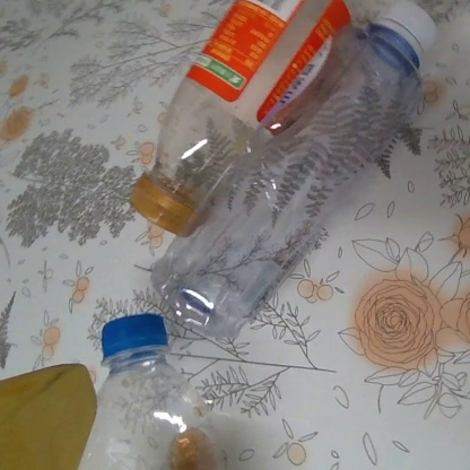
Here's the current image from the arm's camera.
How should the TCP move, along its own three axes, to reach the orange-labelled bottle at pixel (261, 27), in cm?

1.8 cm to the left / 6.3 cm up / 16.1 cm forward.

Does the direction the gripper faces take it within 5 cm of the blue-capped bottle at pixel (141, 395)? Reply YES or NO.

NO.

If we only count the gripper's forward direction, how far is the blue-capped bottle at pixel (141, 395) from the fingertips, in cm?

8.0 cm.

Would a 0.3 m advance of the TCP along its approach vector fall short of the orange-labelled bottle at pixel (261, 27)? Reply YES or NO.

NO.

